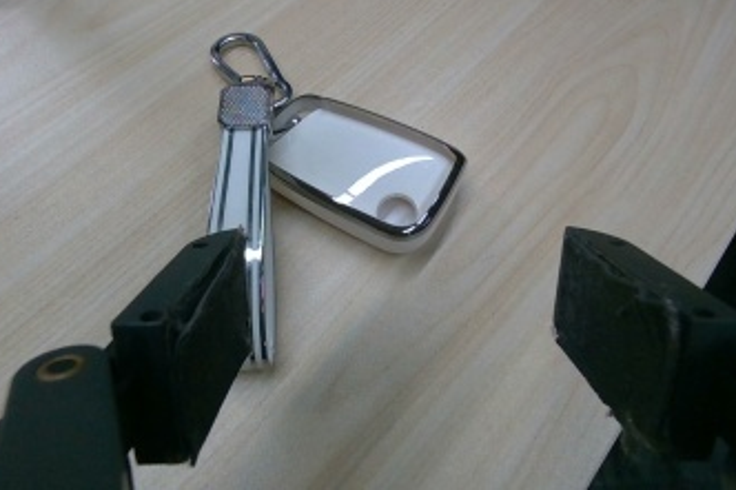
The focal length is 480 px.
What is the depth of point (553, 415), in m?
0.135
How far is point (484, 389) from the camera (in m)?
0.138
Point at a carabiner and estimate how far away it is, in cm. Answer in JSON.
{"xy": [236, 41], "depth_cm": 19.6}
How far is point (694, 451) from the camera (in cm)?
6.8
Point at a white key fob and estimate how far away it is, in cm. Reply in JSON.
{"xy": [360, 169], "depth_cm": 15.5}
